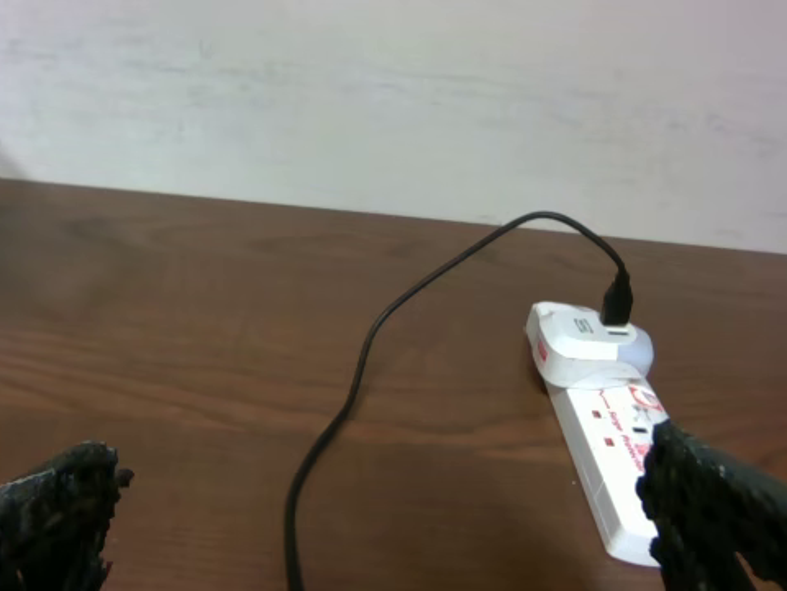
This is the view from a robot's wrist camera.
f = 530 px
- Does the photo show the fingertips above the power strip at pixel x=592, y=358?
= no
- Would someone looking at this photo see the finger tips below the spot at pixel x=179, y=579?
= no
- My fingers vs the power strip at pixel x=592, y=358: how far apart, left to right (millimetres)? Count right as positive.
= +144
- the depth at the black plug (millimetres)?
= 364
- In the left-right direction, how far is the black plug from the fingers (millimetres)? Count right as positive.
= +173
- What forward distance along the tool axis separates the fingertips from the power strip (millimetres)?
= 220
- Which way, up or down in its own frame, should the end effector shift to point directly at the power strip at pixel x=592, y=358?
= down
